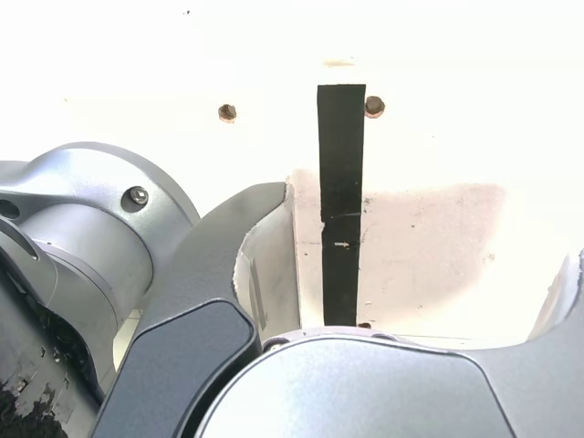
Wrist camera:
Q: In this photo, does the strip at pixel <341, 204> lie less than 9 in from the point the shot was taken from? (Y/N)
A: Y
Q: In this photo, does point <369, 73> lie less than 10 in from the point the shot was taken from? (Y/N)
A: Y
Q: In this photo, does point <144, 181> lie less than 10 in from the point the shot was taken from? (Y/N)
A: Y
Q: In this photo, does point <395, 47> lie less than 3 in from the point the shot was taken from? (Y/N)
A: N
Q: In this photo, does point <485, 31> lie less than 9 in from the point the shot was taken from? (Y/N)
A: Y
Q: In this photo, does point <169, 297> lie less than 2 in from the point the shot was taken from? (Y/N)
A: N
